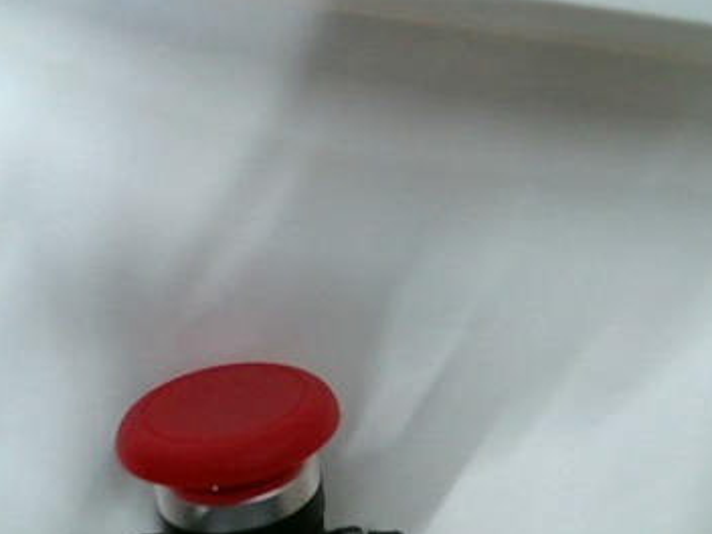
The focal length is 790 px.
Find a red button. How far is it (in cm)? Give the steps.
Pixel: (227, 429)
Edges: (126, 467), (335, 397)
Apparent span = sqrt((335 - 126)^2 + (467 - 397)^2) = 220 px
Actual span ≈ 3.7 cm
Depth = focal length * actual span / apparent span = 790 * 3.7 / 220 = 13.3 cm
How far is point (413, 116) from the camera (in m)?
0.137
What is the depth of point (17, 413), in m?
0.149
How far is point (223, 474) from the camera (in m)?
0.126
